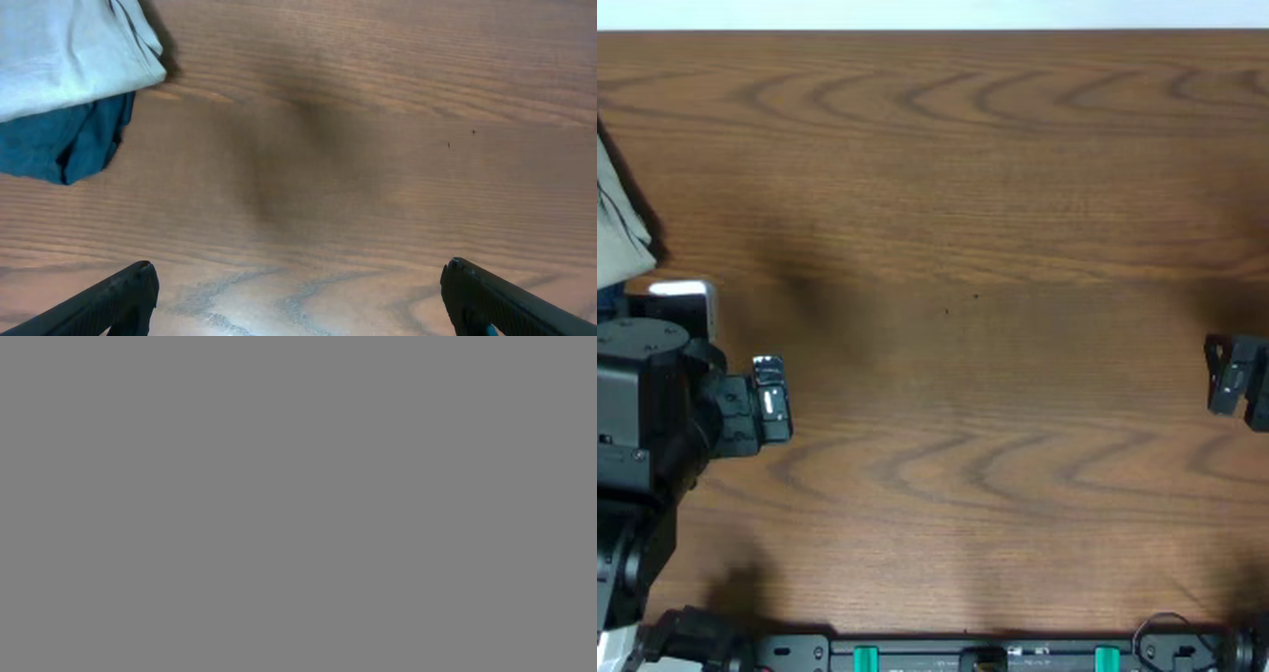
does the gripper need to shift left to line up with the khaki shorts at x=65, y=47
A) Yes
B) No

A

To point my fingers straight at the khaki shorts at x=65, y=47, up or down in my image?
A) up
B) down

A

How far must I push the gripper forward so the fingertips line up with the khaki shorts at x=65, y=47?
A) 23.9 cm
B) 49.8 cm

A

